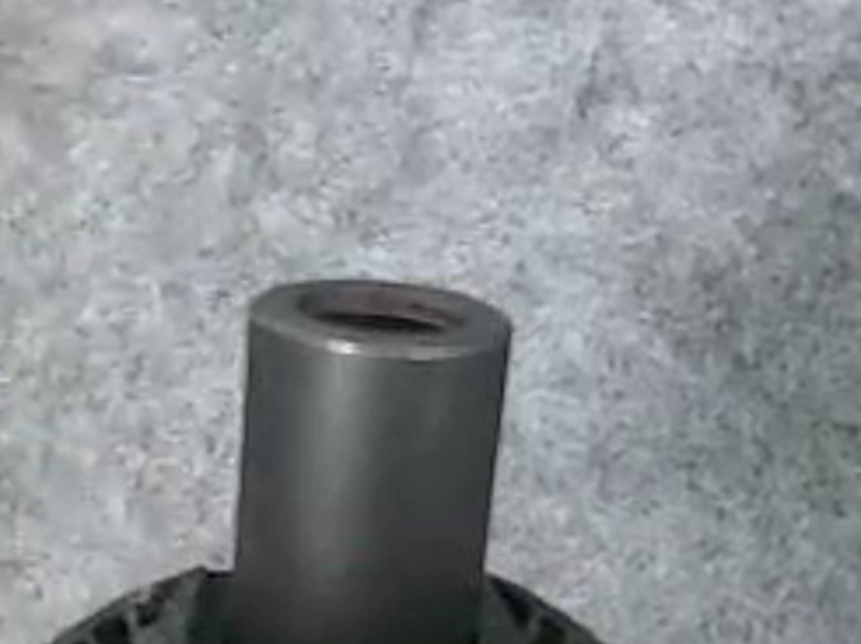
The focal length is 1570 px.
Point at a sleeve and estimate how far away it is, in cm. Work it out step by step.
Position in the image: (372, 516)
Edge pixels: (234, 536), (485, 557)
Apparent span = √((485 - 234)² + (557 - 536)²) = 252 px
Real span ≈ 2.0 cm
Depth = focal length × real span / apparent span = 1570 × 2.0 / 252 = 12.5 cm
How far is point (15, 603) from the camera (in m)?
0.235
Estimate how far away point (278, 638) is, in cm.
12.1
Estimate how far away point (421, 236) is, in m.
0.236
